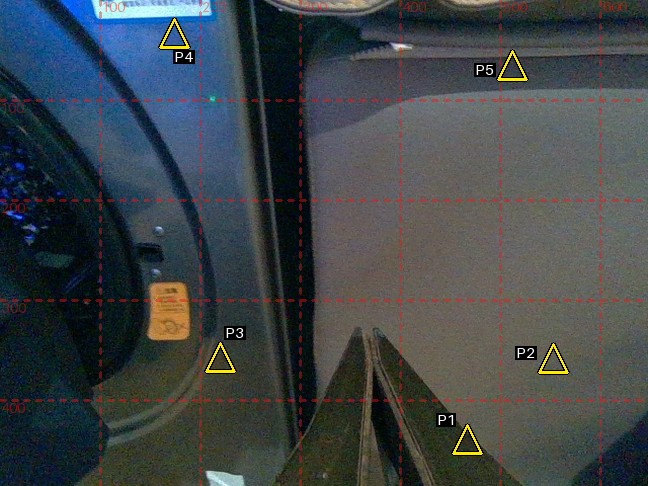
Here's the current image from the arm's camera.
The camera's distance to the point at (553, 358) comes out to thirty-three centimetres.
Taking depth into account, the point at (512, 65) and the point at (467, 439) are twenty-two centimetres apart.
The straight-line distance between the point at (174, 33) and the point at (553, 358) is thirty-six centimetres.
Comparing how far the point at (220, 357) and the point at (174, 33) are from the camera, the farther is the point at (220, 357).
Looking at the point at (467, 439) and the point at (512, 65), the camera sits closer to the point at (467, 439).
